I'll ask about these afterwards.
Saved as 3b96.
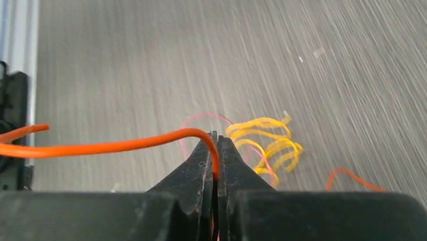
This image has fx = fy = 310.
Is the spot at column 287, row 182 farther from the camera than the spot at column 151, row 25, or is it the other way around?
spot at column 151, row 25
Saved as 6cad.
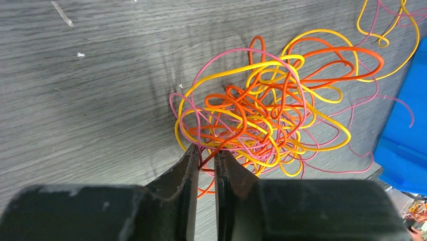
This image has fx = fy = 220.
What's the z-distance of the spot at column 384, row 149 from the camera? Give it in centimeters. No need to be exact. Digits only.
35
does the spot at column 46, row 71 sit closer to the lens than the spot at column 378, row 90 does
yes
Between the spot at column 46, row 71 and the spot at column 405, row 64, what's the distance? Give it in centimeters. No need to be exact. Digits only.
39
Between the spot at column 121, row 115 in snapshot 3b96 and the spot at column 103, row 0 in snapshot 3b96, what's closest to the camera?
spot at column 121, row 115 in snapshot 3b96
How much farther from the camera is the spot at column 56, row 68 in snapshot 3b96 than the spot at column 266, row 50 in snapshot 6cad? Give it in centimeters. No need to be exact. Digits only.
24
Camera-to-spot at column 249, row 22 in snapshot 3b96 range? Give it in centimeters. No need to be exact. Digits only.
32
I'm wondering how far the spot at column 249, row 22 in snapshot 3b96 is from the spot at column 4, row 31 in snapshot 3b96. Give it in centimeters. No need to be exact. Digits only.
37
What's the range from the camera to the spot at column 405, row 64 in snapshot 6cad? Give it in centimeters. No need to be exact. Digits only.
29
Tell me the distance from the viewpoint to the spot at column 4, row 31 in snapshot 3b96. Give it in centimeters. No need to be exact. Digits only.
45
